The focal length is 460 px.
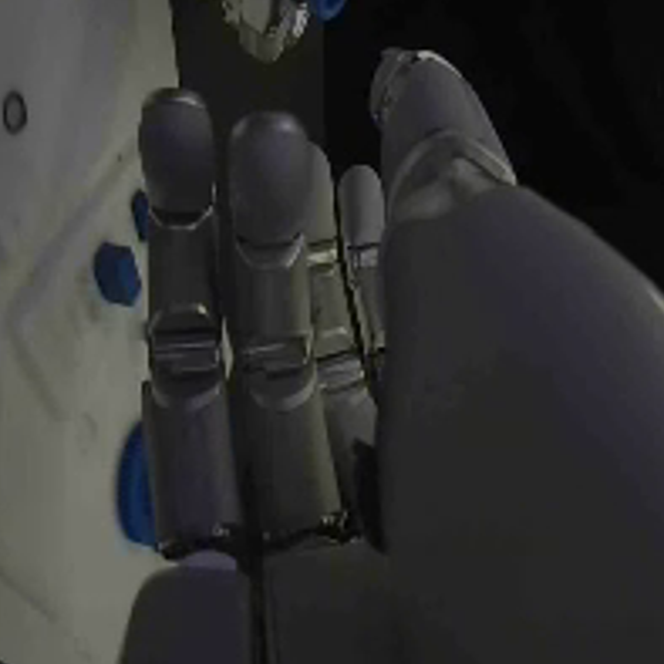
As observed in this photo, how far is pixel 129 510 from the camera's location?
265 millimetres

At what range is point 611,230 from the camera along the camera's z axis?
758 millimetres

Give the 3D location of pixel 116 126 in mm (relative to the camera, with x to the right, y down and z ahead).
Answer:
(-116, -78, 220)

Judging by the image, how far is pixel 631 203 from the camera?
0.75 metres

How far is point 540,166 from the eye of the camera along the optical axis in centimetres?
74.5

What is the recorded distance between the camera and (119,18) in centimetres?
20.1

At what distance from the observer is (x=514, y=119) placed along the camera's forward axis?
73.2cm

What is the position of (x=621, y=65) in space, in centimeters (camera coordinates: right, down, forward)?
(57.5, -43.6, 71.5)

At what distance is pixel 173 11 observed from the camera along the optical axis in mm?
253

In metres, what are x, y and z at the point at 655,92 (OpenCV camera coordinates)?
(0.672, -0.404, 0.724)

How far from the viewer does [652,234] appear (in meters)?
0.76

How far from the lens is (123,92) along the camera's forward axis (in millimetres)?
220
